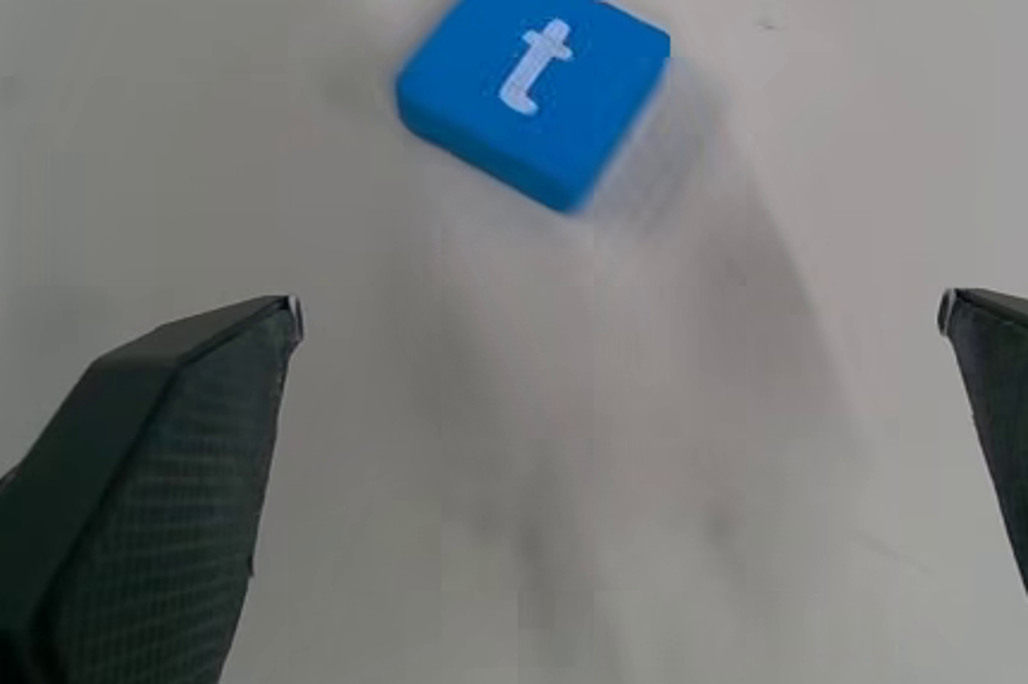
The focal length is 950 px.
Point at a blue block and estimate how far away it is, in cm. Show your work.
Pixel: (533, 79)
Edge pixels: (436, 26), (627, 130)
Size in pixels = √((627 − 436)² + (130 − 26)²) = 217 px
Real size ≈ 3.5 cm
Depth = focal length × real size / size in pixels = 950 × 3.5 / 217 = 15.3 cm
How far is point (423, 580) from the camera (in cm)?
12.4
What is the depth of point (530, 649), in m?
0.12
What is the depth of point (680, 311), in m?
0.14
